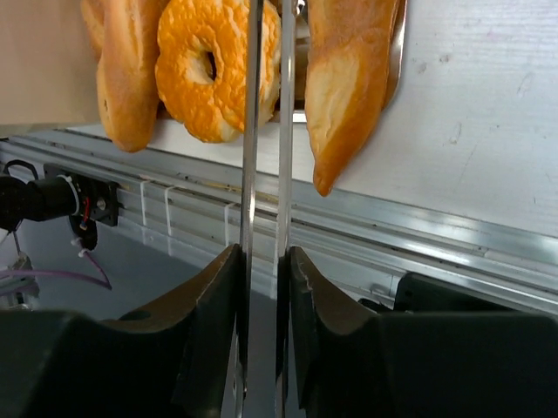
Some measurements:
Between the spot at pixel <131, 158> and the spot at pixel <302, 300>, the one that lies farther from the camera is the spot at pixel <131, 158>.
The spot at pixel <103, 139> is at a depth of 49.8 centimetres.
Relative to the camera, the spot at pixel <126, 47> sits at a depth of 32.9 centimetres.
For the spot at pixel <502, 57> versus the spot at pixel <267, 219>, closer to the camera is the spot at pixel <502, 57>.
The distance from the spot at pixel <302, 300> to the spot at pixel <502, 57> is 21.9 centimetres.
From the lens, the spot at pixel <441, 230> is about 27.6 centimetres away.
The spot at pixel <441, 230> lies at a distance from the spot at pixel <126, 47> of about 33.5 centimetres.
